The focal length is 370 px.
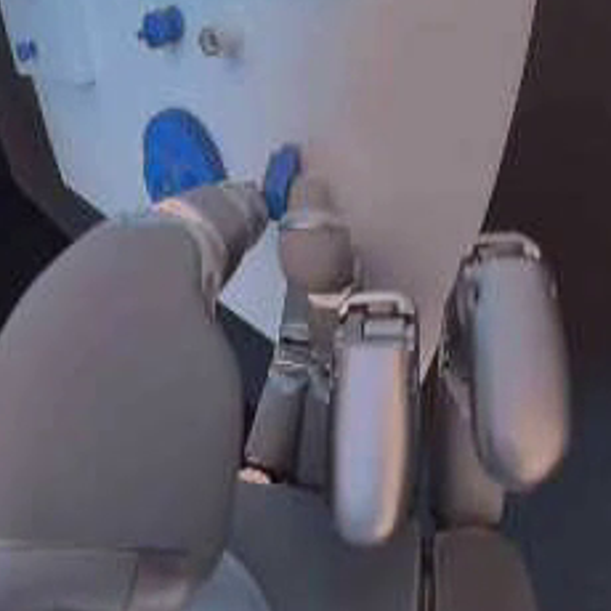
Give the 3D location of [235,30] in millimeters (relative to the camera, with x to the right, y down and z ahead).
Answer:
(-26, -90, 128)

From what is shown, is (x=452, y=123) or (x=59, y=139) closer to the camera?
(x=452, y=123)

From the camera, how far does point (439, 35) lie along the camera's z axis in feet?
0.309

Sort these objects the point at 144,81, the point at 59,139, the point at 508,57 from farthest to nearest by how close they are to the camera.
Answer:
the point at 59,139 → the point at 144,81 → the point at 508,57

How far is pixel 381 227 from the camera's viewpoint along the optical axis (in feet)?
0.478

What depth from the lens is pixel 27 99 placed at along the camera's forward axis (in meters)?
0.298

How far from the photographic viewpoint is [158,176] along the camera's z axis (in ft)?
0.611

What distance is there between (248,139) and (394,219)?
2.85 inches

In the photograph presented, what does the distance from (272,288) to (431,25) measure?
0.463 feet

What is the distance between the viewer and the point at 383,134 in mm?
123

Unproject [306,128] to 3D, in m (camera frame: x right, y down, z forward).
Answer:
(0.002, -0.057, 0.138)

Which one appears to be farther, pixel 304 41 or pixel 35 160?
pixel 35 160

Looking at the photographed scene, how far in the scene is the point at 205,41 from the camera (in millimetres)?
119

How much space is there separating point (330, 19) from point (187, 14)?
7.3 cm

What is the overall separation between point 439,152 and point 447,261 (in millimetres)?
36

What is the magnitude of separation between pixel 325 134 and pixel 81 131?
0.237 metres

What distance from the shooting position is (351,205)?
14.8 centimetres

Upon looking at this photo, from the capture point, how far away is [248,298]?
0.228 m

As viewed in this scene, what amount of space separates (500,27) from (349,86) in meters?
0.054

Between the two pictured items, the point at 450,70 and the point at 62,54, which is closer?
the point at 450,70

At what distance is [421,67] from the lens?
10.3cm

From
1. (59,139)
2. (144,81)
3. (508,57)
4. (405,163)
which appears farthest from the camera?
(59,139)

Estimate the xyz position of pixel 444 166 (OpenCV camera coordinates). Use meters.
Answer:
(0.049, -0.037, 0.118)
